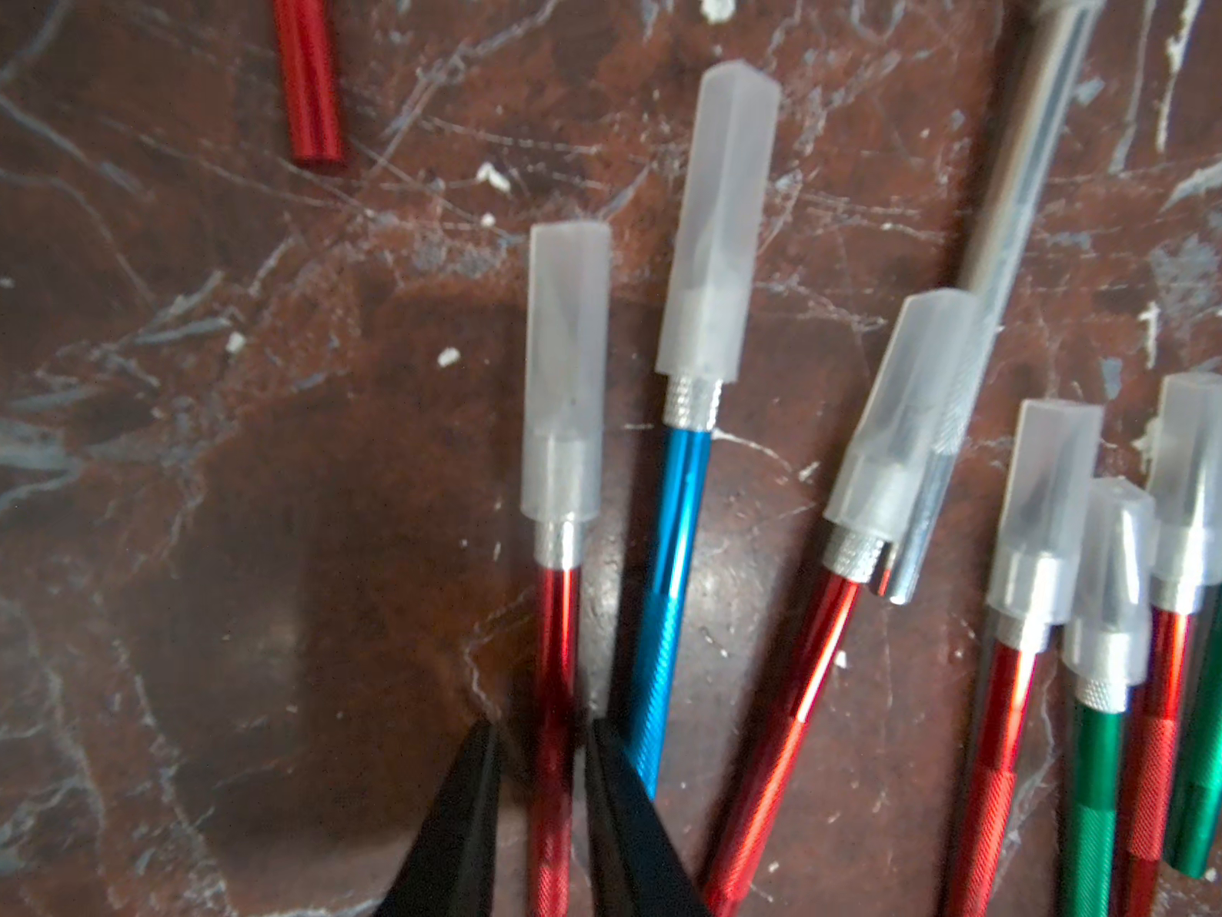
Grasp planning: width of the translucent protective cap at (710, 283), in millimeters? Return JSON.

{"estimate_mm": 12}

